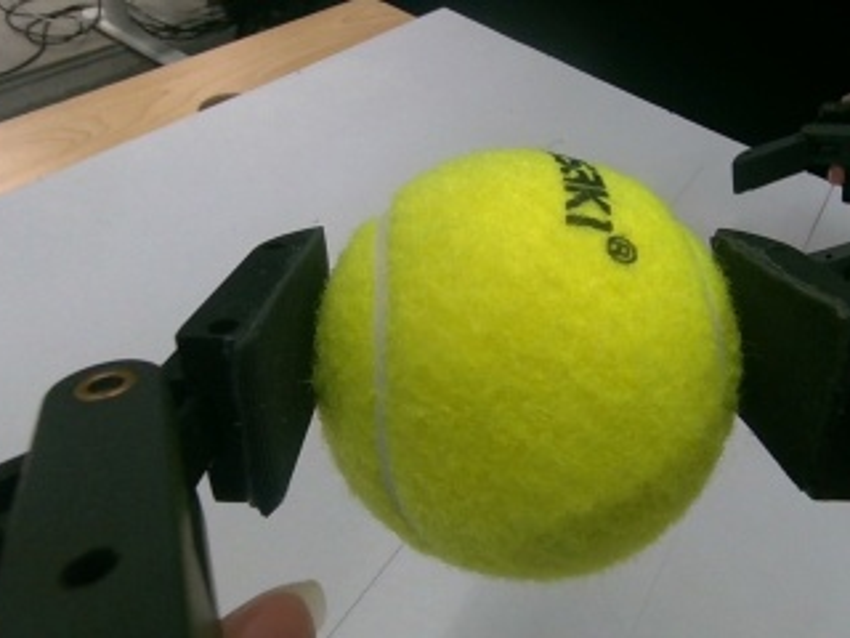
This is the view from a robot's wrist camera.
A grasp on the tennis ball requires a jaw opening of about 6.7 cm.
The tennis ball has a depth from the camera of 7.6 cm.
